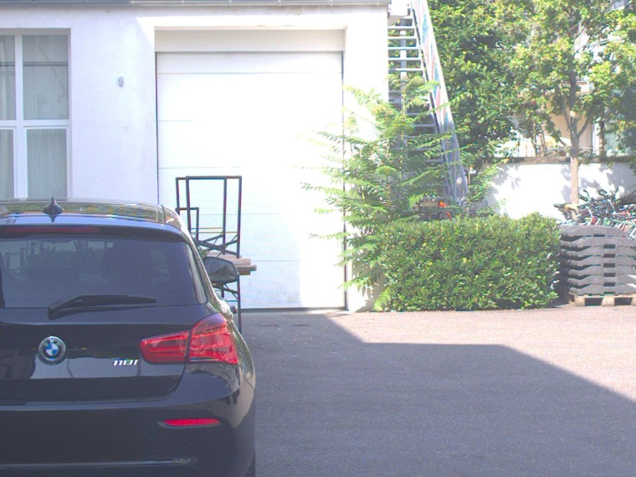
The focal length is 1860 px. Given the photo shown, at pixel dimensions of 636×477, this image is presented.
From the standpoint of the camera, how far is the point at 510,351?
54.6ft

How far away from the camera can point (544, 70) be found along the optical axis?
99.5 ft

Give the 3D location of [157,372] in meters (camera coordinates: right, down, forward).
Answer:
(-0.65, 0.54, 7.54)

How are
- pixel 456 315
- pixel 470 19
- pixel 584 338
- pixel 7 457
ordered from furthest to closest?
pixel 470 19 → pixel 456 315 → pixel 584 338 → pixel 7 457

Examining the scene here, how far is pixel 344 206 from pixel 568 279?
10.9 ft

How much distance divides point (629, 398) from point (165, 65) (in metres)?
11.8

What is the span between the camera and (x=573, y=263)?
882 inches

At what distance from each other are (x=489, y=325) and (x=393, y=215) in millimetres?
4396

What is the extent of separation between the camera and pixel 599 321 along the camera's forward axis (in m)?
20.3

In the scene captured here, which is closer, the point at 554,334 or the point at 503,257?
the point at 554,334

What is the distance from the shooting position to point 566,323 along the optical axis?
20146mm

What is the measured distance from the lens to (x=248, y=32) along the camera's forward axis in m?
24.1

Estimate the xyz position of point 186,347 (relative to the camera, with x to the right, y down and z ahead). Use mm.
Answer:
(-538, 440, 7643)

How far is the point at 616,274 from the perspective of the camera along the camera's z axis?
881 inches

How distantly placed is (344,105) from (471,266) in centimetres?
366

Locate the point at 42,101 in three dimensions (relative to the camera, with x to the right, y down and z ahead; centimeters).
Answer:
(-352, -175, 2390)

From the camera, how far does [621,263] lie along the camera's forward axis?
2242cm

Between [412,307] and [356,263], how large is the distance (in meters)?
1.75

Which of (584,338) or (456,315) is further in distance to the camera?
(456,315)

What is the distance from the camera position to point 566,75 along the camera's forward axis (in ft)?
97.7

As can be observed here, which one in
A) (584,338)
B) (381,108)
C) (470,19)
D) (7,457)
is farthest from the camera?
(470,19)

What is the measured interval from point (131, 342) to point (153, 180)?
1600 cm

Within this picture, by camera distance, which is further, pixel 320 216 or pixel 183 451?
pixel 320 216
